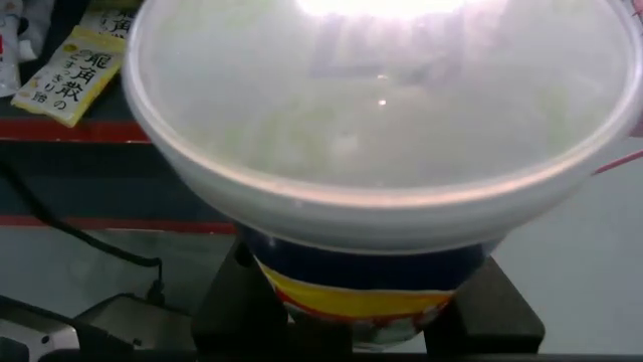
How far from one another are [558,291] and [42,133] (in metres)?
1.33

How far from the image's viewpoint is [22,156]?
0.97m

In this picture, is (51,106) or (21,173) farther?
(21,173)

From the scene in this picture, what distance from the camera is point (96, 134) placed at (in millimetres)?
576

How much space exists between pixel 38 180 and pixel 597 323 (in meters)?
1.66

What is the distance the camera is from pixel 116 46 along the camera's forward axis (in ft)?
1.99

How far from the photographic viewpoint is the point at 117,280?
93.7 centimetres

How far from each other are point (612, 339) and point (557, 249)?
0.872ft

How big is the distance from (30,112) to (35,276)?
2.046 feet

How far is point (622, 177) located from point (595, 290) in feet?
1.39

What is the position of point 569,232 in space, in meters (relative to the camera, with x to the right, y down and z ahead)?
(0.797, 0.160, 1.050)

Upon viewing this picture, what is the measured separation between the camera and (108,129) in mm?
571

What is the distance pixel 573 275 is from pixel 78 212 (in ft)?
4.81

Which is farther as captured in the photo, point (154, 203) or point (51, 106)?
point (154, 203)

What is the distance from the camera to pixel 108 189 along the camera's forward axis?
0.94 metres

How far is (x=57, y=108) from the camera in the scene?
54.6cm

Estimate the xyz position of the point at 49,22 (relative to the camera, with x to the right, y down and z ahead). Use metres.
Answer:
(-0.530, -0.315, 0.647)

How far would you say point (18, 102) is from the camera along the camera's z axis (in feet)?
1.82

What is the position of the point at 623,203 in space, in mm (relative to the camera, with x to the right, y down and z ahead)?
(1017, 69, 1101)

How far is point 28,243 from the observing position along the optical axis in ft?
3.17
